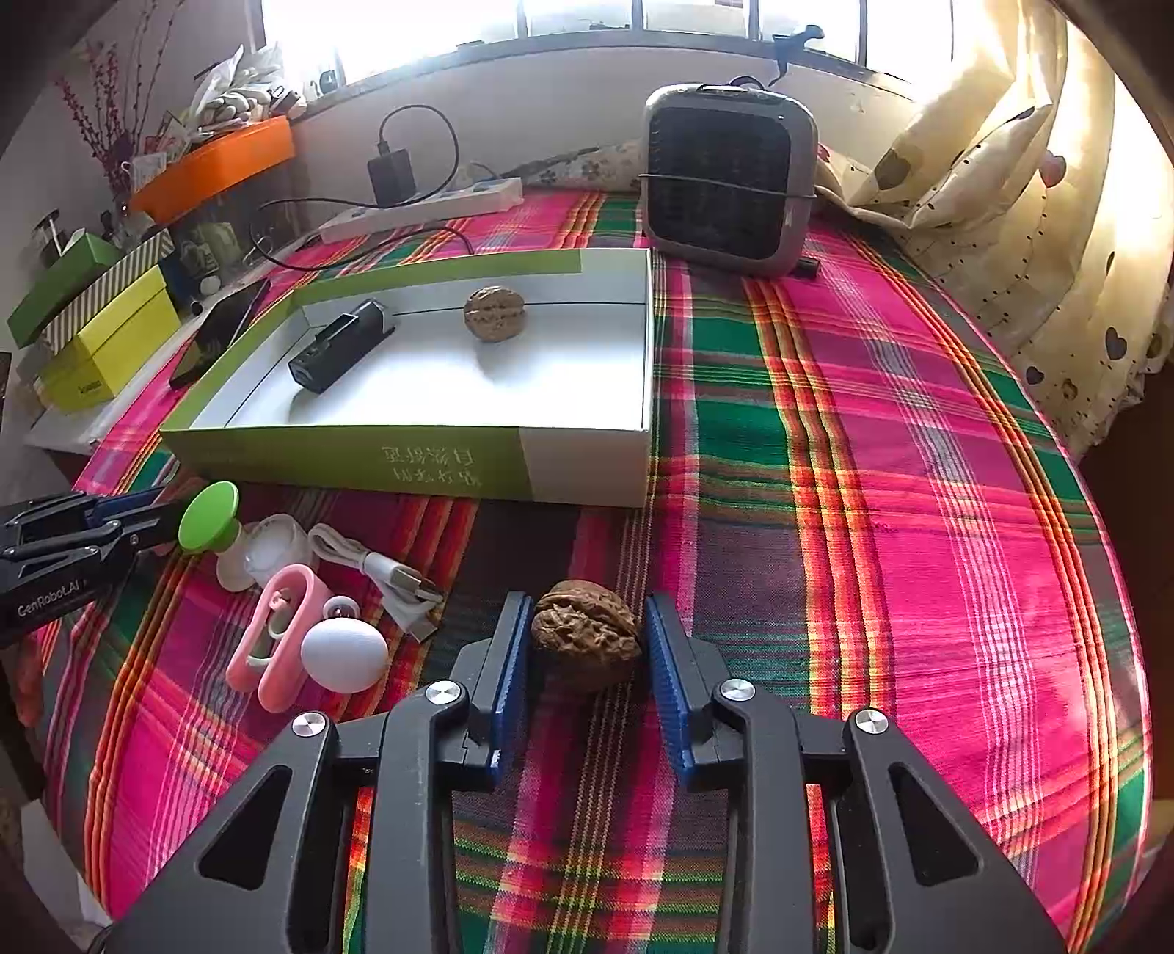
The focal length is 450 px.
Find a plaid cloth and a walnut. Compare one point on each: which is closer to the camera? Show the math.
Plaid cloth: at (866, 514), depth ≈ 14.3 cm
Walnut: at (585, 630), depth ≈ 10.3 cm
Depths: 10.3 < 14.3
Answer: walnut
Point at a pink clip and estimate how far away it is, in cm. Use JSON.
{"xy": [266, 660], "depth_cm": 10.7}
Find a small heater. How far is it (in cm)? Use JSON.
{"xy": [727, 183], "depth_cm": 22.1}
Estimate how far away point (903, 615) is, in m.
0.12
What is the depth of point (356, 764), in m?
0.06
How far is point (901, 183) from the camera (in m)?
0.30
